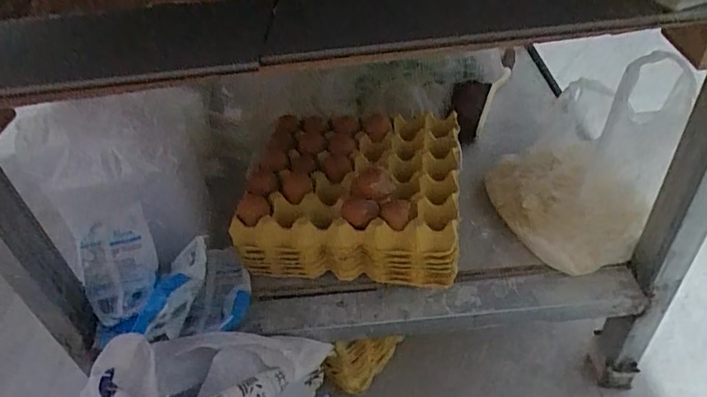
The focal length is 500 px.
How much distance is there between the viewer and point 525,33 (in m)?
0.388

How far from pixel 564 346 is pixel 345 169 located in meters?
0.487

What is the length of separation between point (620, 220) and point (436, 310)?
26.9 centimetres

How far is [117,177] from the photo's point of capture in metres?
0.666

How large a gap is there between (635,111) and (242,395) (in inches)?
23.06

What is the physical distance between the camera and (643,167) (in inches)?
24.79

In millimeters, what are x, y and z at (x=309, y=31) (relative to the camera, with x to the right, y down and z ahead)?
(-31, -117, 353)

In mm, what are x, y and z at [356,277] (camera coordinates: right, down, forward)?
(4, 108, 693)

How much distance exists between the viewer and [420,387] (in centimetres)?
84.6

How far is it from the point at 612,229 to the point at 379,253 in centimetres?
31.0

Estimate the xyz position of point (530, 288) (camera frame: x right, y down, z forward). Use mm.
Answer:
(243, 124, 690)

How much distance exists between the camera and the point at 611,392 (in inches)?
31.73

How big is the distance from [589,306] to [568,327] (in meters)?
0.236

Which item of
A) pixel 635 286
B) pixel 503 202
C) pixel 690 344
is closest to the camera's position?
pixel 635 286

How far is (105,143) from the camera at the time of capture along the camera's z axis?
656mm

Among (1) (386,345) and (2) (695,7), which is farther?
(1) (386,345)

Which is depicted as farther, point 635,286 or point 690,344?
point 690,344

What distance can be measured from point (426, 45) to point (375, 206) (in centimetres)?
30.2

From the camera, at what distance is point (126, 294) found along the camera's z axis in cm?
68.2

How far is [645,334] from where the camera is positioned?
0.722m

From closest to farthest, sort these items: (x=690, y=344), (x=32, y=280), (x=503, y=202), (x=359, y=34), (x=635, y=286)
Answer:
(x=359, y=34) < (x=32, y=280) < (x=635, y=286) < (x=503, y=202) < (x=690, y=344)

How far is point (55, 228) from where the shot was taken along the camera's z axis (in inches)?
26.93

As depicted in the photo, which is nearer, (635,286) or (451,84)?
(635,286)
